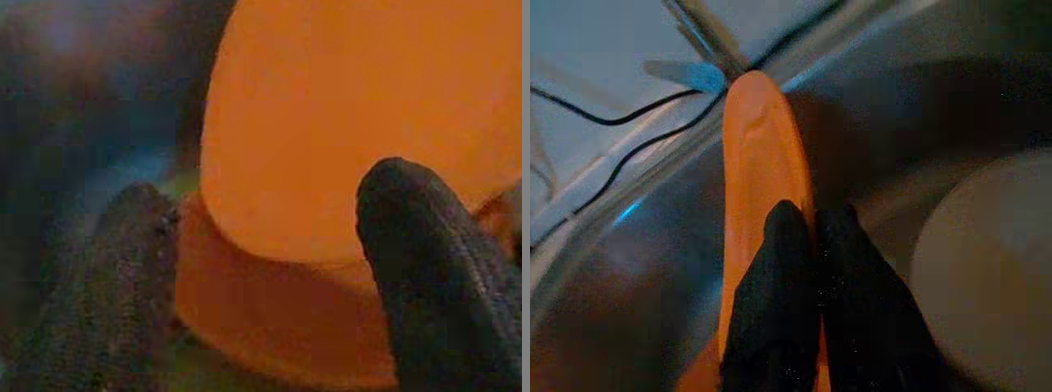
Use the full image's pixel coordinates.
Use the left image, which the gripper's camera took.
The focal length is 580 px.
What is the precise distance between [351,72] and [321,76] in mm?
17

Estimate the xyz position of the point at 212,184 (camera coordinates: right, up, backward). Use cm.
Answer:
(-2.7, 0.6, -31.1)

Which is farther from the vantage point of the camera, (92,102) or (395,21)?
(92,102)

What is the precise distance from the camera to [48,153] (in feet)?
1.231

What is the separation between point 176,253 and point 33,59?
311mm

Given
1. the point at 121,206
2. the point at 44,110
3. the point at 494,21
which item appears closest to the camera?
the point at 121,206

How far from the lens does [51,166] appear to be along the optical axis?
38.0 centimetres

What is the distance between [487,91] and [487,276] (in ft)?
0.712

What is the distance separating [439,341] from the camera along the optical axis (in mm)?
75

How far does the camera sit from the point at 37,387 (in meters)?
0.061

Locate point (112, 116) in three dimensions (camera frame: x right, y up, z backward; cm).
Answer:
(-11.0, 5.8, -41.4)

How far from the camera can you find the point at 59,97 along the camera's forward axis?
0.375m

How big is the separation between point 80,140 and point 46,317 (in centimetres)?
34.9

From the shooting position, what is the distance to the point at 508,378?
0.063m

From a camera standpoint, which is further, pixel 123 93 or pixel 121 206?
pixel 123 93

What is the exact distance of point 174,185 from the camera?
1.457 feet

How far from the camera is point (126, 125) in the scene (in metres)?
0.424
